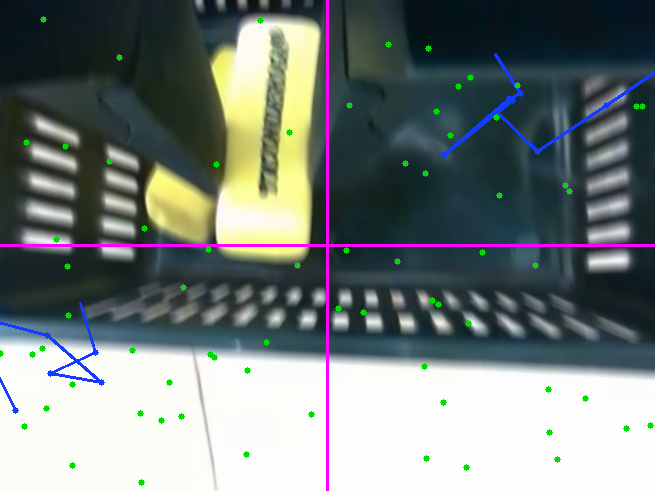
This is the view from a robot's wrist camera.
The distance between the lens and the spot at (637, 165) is 110 millimetres.
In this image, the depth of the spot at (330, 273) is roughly 137 millimetres.
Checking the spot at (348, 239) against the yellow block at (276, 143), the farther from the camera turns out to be the spot at (348, 239).
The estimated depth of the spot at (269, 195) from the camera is 96 millimetres.
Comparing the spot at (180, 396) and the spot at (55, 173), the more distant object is the spot at (180, 396).
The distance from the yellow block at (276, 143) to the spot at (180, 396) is 88 millimetres.
